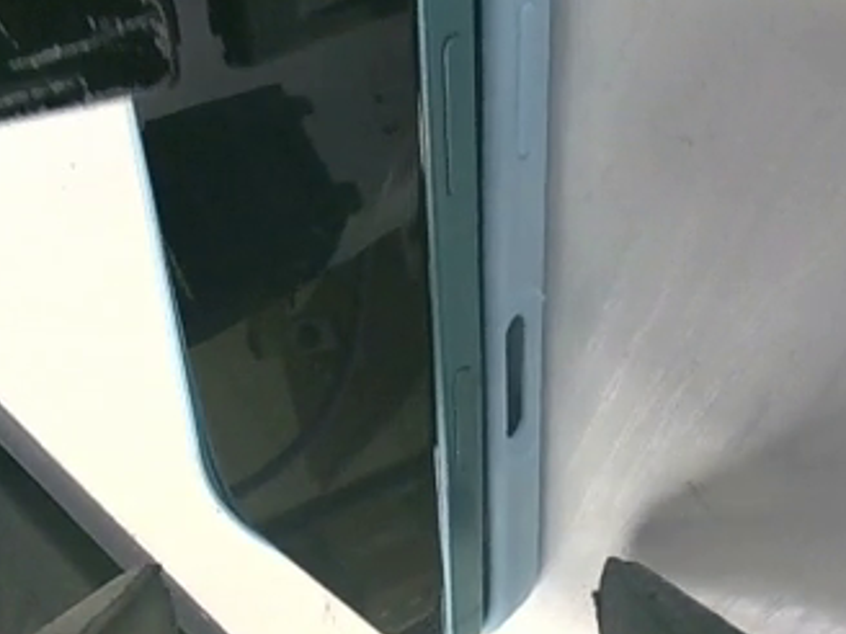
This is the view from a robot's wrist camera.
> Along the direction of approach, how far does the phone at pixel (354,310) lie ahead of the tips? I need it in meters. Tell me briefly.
About 0.026 m.
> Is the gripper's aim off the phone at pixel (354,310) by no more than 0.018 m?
No.
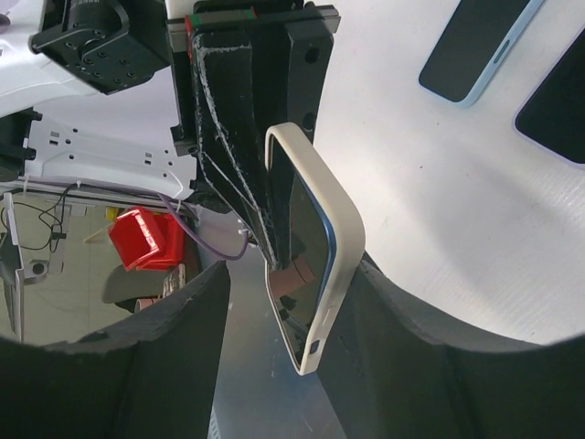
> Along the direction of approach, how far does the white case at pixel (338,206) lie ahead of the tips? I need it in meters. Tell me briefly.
About 0.006 m.
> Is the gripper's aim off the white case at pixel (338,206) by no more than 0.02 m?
No.
